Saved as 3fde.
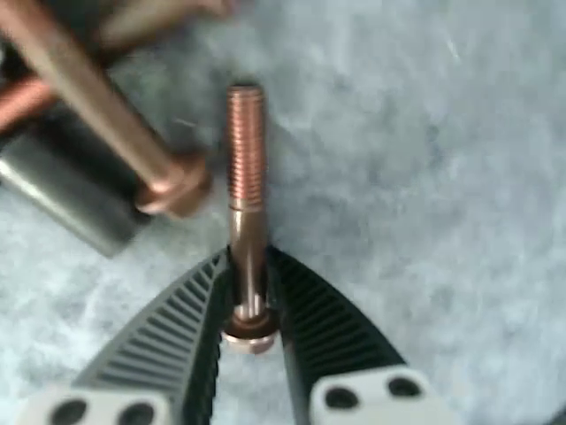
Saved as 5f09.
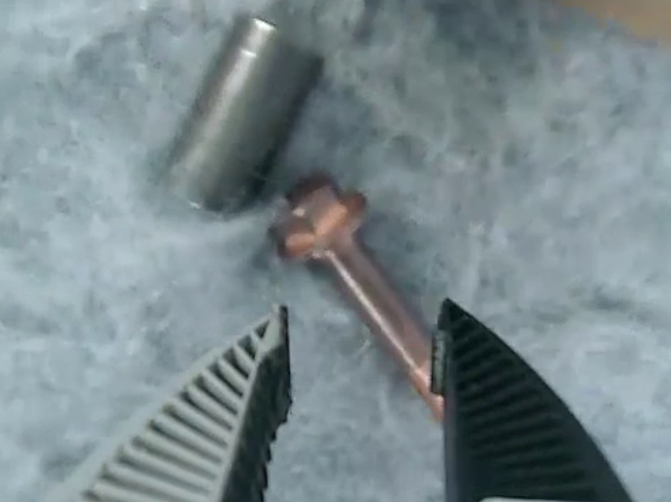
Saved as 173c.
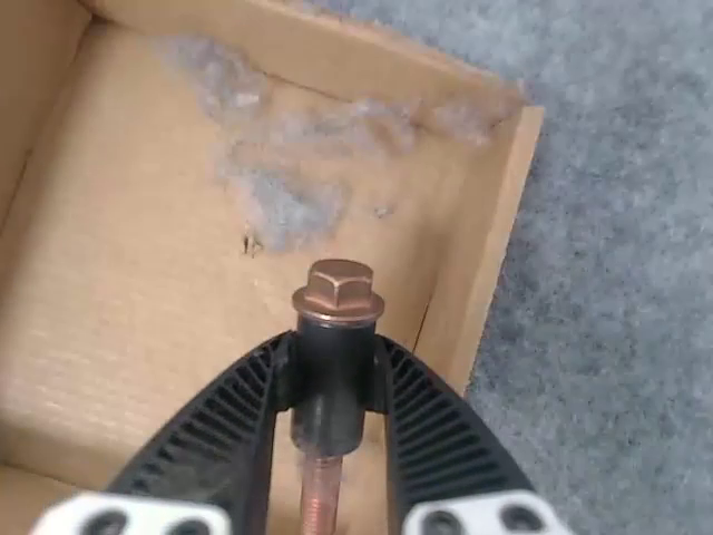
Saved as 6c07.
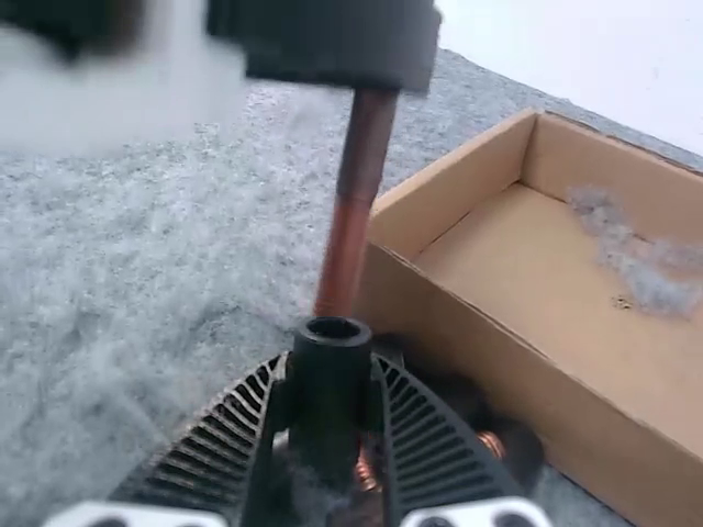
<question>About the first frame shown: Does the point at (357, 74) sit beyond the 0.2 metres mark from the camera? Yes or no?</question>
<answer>no</answer>
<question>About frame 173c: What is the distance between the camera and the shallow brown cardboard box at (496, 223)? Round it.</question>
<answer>0.18 metres</answer>
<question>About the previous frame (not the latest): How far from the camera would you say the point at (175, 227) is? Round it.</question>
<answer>0.22 metres</answer>
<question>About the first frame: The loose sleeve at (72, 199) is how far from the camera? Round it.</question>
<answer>0.10 metres</answer>
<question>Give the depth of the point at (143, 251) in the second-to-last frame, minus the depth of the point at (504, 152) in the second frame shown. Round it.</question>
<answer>0.10 metres</answer>
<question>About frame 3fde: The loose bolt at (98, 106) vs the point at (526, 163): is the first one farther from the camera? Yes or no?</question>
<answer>no</answer>
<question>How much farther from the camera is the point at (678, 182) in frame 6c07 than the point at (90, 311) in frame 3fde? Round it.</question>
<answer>0.10 metres</answer>
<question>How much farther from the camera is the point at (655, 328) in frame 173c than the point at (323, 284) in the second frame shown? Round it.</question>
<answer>0.10 metres</answer>
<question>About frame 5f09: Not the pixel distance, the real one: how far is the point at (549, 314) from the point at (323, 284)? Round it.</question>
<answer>0.05 metres</answer>
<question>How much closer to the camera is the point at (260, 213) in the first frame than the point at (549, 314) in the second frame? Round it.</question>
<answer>0.03 metres</answer>
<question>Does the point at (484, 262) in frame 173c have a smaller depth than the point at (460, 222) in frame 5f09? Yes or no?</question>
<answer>no</answer>
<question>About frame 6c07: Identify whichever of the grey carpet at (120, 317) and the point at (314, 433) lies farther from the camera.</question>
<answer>the grey carpet at (120, 317)</answer>
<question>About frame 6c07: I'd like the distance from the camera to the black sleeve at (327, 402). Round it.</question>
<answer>0.11 metres</answer>
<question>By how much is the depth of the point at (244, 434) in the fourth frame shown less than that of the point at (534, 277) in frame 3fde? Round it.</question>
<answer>0.03 metres</answer>
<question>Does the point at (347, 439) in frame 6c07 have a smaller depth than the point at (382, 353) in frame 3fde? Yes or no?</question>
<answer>no</answer>
